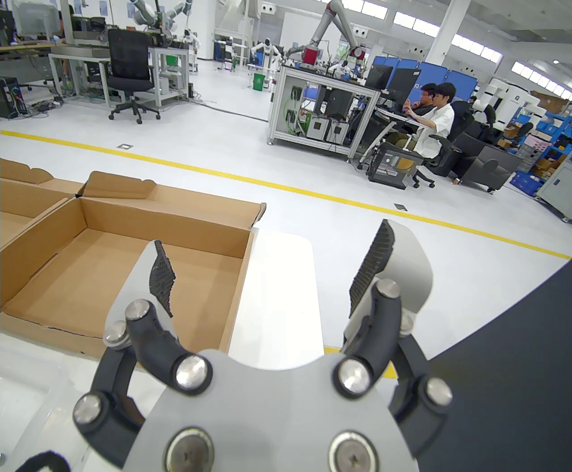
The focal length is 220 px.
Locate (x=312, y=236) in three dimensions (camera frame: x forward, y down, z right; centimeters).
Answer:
(167.1, 8.2, 28.7)

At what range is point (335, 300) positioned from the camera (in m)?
1.266

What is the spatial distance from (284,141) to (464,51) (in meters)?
6.249

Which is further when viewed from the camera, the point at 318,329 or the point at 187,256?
the point at 187,256

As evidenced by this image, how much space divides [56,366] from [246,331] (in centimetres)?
22.6

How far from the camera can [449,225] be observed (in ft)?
7.445

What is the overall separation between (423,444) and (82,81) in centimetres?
517.2

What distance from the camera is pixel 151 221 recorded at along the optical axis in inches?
15.11

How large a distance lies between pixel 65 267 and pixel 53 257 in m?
0.034

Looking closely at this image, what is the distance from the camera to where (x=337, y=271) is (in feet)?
4.726

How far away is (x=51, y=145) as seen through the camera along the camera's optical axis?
196.2 centimetres

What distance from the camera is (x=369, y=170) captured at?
2798 mm

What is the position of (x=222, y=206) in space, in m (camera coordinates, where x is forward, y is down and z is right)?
(0.602, -0.054, -0.149)

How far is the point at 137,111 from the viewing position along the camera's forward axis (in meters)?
2.826

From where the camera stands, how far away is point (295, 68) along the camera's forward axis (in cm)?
261.1

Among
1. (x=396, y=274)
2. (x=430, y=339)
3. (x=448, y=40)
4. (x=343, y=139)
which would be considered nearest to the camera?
(x=396, y=274)

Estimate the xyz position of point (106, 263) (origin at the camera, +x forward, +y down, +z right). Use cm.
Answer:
(35.1, 6.2, -27.9)

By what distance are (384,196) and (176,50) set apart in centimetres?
387.6

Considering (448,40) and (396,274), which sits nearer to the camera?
(396,274)

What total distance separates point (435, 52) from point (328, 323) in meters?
5.999

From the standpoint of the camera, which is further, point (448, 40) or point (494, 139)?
point (448, 40)

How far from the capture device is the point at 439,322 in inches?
50.74

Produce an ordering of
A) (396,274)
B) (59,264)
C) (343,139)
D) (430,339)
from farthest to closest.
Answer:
(343,139)
(430,339)
(59,264)
(396,274)
